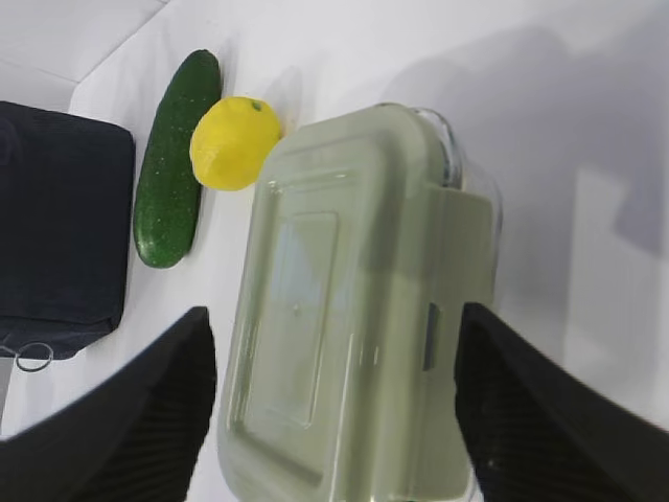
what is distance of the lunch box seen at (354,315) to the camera 14.6 cm
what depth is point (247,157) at 29.6 cm
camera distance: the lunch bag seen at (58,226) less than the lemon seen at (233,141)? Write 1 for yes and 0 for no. 0
